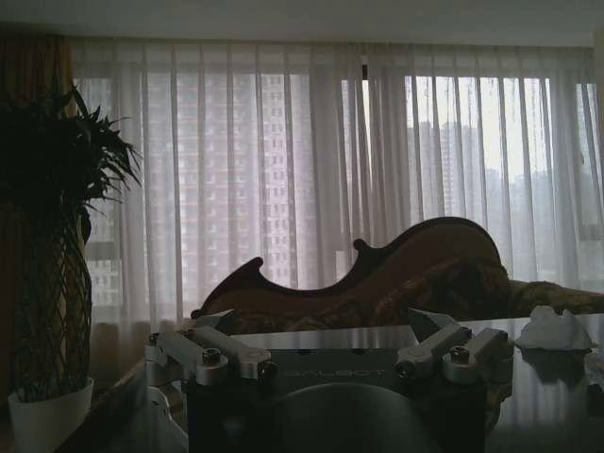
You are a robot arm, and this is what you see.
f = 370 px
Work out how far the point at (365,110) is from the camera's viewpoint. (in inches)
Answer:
104.0 in
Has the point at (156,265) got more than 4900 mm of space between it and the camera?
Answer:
no
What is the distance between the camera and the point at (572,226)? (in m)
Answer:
2.754 m
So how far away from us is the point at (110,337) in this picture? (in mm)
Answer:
2404 mm
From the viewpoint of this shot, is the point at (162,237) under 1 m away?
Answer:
no
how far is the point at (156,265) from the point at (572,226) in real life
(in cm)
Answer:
301.6 cm
